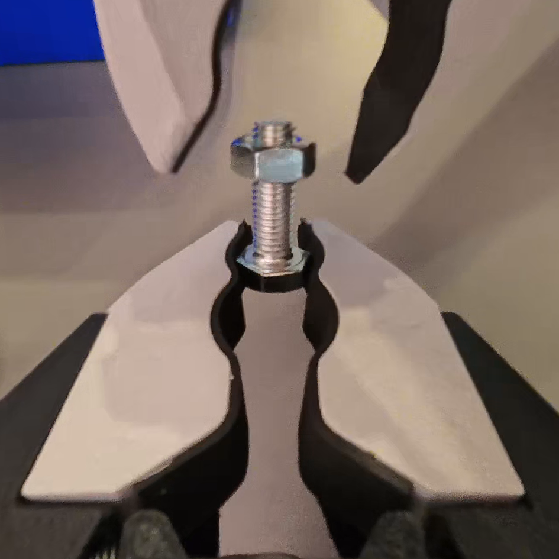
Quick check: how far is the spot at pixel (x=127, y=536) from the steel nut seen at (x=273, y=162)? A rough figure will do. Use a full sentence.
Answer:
Measured point to point, the spot at pixel (x=127, y=536) and the steel nut seen at (x=273, y=162) are 69 mm apart.
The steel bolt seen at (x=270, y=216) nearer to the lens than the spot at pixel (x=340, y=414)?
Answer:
no
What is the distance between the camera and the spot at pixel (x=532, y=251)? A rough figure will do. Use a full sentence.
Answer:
Measured from the camera, the spot at pixel (x=532, y=251) is 207 mm away.
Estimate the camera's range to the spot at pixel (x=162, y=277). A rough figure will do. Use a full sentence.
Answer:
The range from the camera to the spot at pixel (x=162, y=277) is 103 mm.
